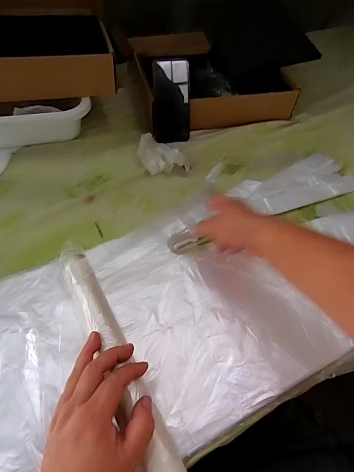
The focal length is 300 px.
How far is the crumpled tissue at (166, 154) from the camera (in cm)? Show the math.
Edges: (139, 142), (189, 170)
Real size across the line of sight ≈ 12.1 cm
Apparent size = √((189 − 139)² + (170 − 142)²) = 57 px
Depth = focal length × real size ÷ apparent size = 300 × 12.1 ÷ 57 = 63.7 cm
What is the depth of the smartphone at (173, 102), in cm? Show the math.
Edges: (158, 61), (157, 142)
Real size across the line of sight ≈ 17.7 cm
Apparent size = √((158 − 157)² + (142 − 61)²) = 81 px
Depth = focal length × real size ÷ apparent size = 300 × 17.7 ÷ 81 = 65.6 cm
